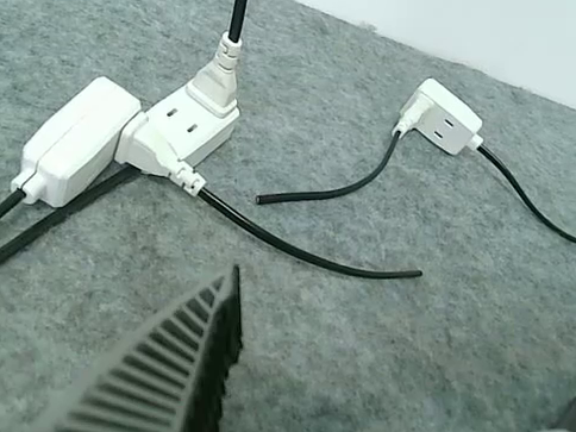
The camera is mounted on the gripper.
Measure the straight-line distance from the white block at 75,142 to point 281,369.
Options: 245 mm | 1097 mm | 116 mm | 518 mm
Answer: 116 mm
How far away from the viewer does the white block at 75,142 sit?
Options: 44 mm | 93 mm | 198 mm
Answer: 198 mm
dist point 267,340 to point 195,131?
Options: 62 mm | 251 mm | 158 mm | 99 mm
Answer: 99 mm
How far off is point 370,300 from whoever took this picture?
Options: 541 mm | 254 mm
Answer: 254 mm
